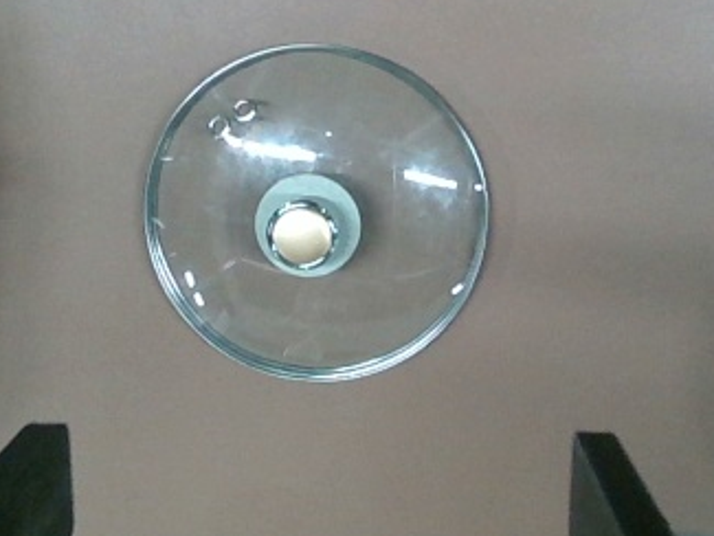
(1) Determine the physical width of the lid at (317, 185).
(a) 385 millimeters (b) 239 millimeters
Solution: b
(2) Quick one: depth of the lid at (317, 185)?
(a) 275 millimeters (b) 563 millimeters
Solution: b
